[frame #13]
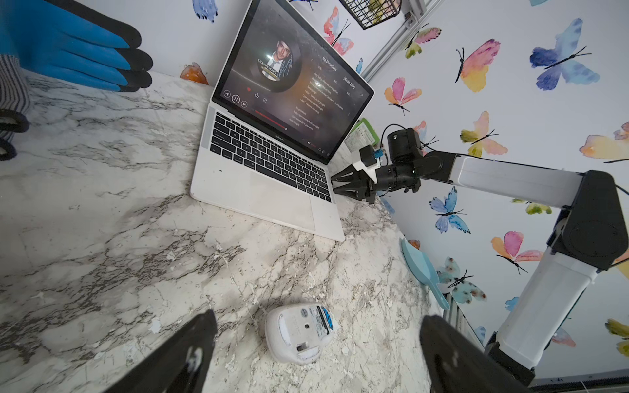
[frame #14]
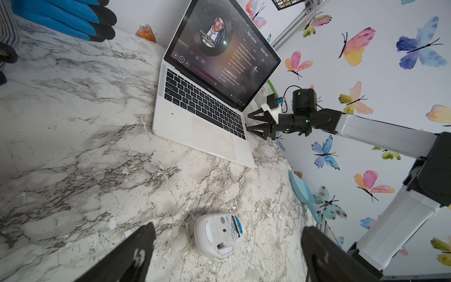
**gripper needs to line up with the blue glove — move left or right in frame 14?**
left

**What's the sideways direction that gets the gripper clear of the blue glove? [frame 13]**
right

